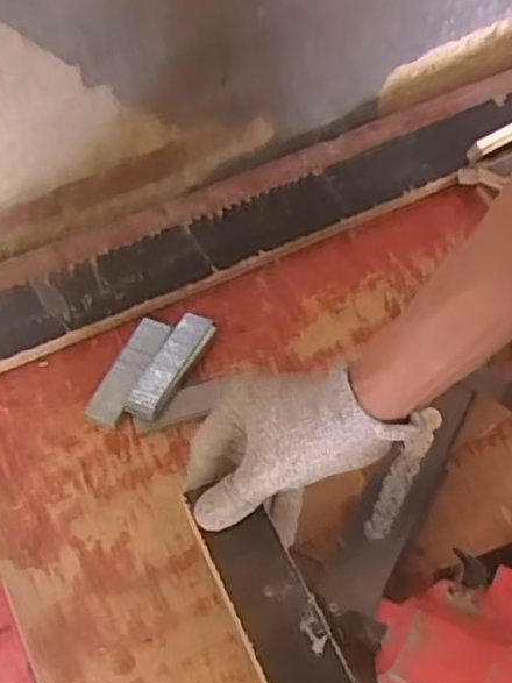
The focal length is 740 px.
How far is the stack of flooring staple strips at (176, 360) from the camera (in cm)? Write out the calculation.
Edges: (203, 316), (135, 418)
Actual size ≈ 9.9 cm
Apparent size = sqrt((203 - 135)^2 + (418 - 316)^2) = 123 px
Depth = focal length * actual size / apparent size = 740 * 9.9 / 123 = 59.6 cm
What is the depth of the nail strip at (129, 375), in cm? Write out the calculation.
Edges: (156, 320), (97, 423)
Actual size ≈ 9.4 cm
Apparent size = sqrt((156 - 97)^2 + (423 - 320)^2) = 119 px
Depth = focal length * actual size / apparent size = 740 * 9.4 / 119 = 58.5 cm
